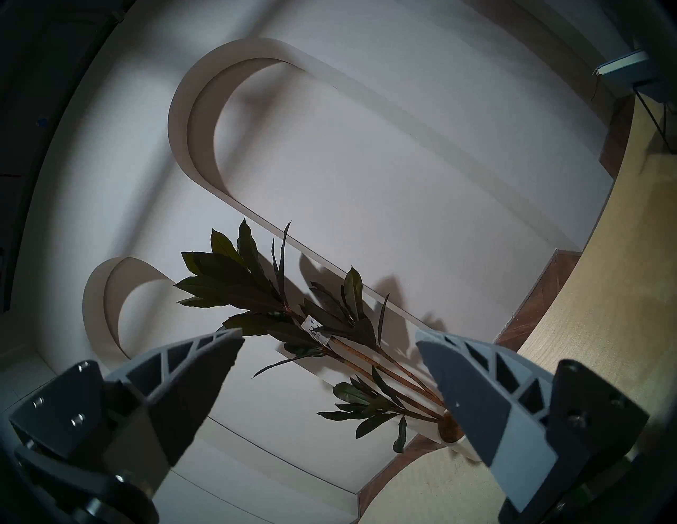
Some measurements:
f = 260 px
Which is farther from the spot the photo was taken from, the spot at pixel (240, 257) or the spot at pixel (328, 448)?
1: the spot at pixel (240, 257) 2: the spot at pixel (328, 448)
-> 2
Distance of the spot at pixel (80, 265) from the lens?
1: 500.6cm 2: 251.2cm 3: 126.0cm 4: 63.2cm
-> 3
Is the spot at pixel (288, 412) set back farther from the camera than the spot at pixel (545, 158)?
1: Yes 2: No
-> 1
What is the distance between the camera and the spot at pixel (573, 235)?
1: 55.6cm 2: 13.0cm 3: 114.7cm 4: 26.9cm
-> 3
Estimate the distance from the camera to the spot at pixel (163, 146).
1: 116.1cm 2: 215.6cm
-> 1
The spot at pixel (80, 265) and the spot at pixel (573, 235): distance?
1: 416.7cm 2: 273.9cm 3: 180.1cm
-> 2
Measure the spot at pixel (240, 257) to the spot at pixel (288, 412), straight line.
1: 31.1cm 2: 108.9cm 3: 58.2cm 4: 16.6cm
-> 2
